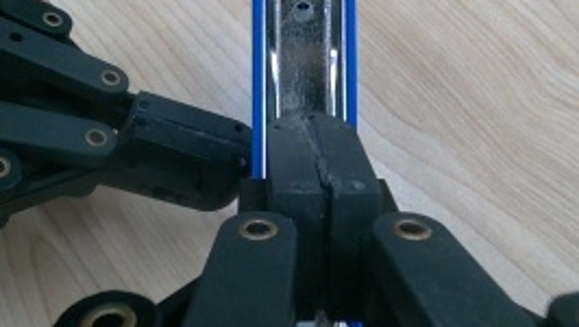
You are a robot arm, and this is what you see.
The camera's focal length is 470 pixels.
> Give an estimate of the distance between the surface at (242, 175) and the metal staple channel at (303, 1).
About 5.0 centimetres.
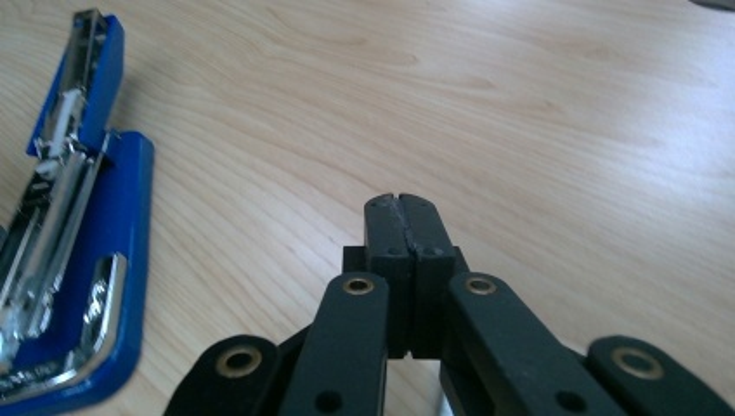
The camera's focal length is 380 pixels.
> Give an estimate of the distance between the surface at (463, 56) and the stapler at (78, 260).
About 22.4 centimetres.
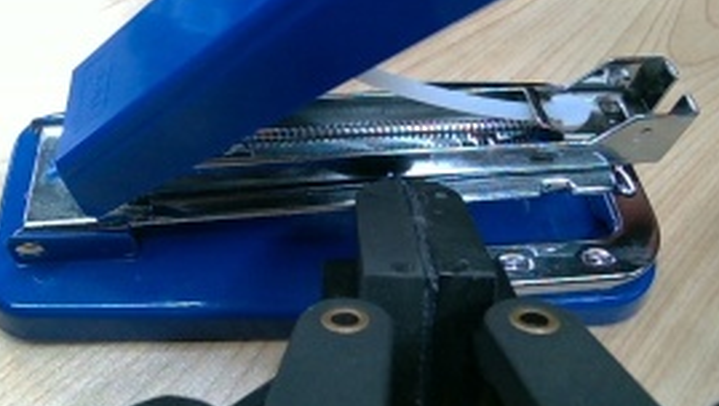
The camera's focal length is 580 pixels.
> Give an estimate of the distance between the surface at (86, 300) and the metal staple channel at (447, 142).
About 7.1 centimetres.
